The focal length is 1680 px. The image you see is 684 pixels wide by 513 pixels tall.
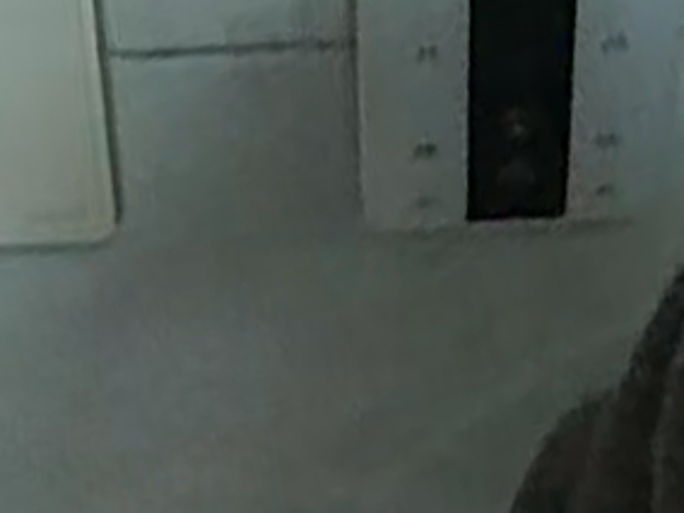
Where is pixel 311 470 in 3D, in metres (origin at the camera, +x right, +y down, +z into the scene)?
(-0.010, 0.071, 0.565)

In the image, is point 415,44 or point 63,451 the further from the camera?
point 63,451

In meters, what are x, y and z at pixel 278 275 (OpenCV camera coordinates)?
(-0.019, 0.006, 0.504)

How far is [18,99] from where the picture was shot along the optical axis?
0.46 m

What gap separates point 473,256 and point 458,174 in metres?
0.04

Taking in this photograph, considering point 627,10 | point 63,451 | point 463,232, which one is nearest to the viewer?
point 627,10

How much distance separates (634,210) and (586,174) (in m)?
0.02

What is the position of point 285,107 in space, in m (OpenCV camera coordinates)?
(-0.016, -0.042, 0.468)

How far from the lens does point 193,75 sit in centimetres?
46.0

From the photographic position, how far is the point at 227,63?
0.46 m

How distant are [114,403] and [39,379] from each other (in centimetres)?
2.6

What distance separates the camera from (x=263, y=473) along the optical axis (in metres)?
0.56

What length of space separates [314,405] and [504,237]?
93mm

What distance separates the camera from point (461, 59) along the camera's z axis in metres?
0.45

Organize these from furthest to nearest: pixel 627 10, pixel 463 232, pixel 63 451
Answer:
1. pixel 63 451
2. pixel 463 232
3. pixel 627 10

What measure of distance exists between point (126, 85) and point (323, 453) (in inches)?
6.31

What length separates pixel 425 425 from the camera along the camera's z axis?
55.1 cm

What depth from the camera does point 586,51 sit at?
0.45 metres

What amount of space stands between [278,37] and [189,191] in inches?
2.14

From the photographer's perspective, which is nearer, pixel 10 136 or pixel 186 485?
pixel 10 136

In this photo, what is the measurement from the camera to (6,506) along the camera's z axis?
1.861ft

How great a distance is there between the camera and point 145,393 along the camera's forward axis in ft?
1.76

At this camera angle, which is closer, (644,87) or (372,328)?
(644,87)
